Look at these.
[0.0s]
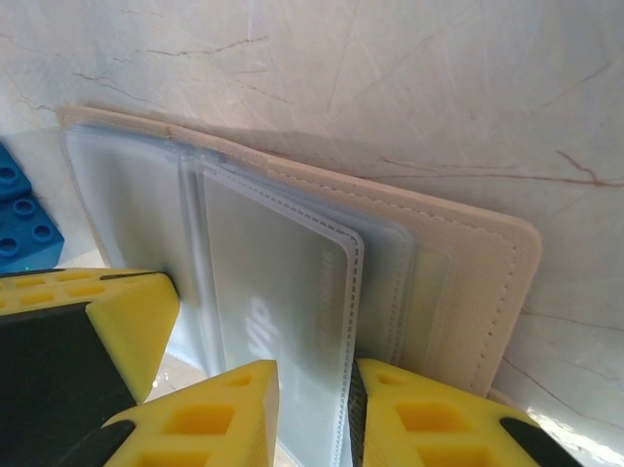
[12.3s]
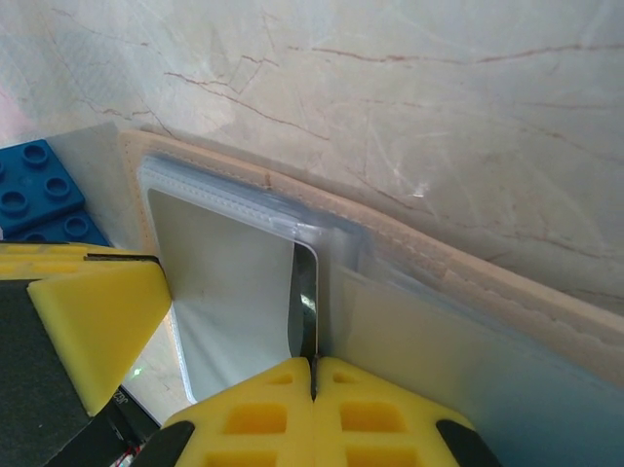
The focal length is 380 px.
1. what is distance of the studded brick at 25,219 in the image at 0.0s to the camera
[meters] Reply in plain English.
It's 0.198 m away.
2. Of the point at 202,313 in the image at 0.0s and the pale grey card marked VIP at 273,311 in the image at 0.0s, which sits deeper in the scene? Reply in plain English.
The point at 202,313 in the image at 0.0s, by depth.
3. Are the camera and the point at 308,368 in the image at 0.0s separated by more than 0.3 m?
no
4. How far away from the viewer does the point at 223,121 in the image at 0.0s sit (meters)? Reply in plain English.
Its depth is about 0.102 m.
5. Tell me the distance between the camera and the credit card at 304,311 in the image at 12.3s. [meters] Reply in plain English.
0.083 m or so.
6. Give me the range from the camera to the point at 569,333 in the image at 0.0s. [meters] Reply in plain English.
The depth is 0.074 m.
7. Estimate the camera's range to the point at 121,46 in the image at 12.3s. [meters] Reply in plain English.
Looks like 0.099 m.
